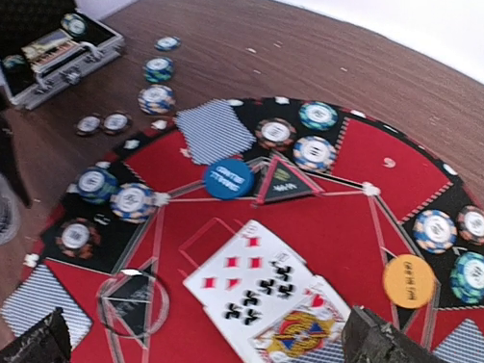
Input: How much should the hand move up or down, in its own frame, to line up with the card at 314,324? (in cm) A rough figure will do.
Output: It's 12 cm down in the gripper's frame.
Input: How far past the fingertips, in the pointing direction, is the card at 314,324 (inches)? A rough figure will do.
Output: Around 4 in forward.
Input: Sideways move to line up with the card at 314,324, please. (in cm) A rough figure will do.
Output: Estimate: 8 cm right.
